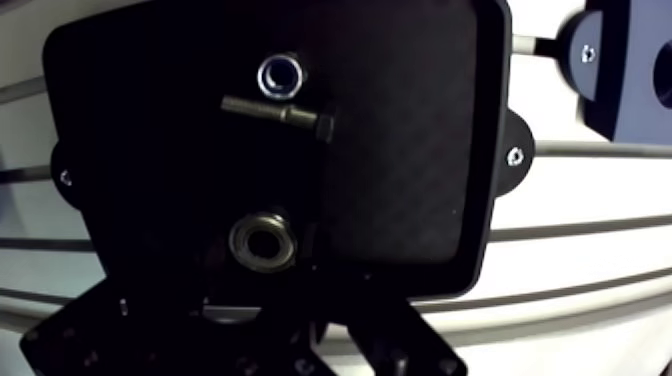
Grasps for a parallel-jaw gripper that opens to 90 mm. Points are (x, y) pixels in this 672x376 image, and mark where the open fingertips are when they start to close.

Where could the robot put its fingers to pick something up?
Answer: [[270, 144], [298, 25]]

